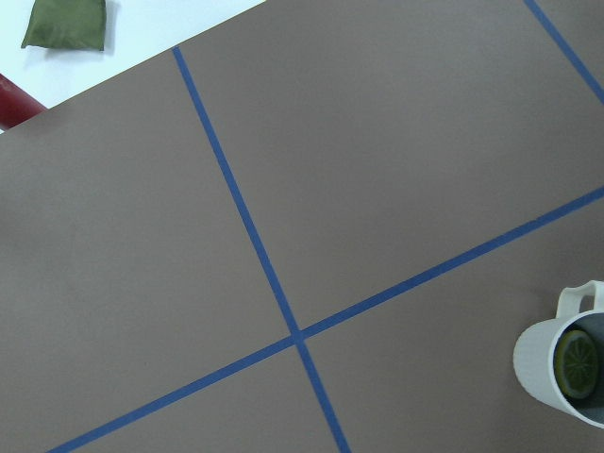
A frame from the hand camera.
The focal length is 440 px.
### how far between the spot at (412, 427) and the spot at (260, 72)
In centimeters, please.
42.8 centimetres

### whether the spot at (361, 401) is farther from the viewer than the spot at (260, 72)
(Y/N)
N

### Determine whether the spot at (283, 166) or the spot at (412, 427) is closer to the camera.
The spot at (412, 427)

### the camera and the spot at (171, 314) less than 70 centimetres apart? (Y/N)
Y

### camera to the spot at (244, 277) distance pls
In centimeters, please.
47.5 centimetres

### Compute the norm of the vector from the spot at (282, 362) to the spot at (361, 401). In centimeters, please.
8.7 centimetres

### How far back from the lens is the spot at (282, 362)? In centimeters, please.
44.7 centimetres

